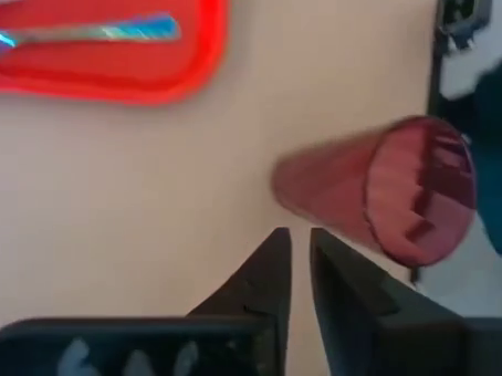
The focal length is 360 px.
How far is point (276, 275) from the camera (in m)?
0.07
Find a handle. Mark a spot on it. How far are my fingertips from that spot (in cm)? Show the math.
Where the fingertips would meet: at (302, 242), depth ~ 11.0 cm
Handle: at (156, 28), depth ~ 31.4 cm
Ahead = object depth - fingertip depth = 31.4 - 11.0 = 20.4 cm
Right of the fingertips ~ -10.9 cm
Down from the fingertips ~ -15.3 cm
Straight-line distance = sqrt(ahead**2 + right**2 + down**2) = sqrt(20.4**2 + (-10.9)**2 + (-15.3)**2) = 27.7 cm
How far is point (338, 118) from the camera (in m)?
0.40
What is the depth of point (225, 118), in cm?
34.2
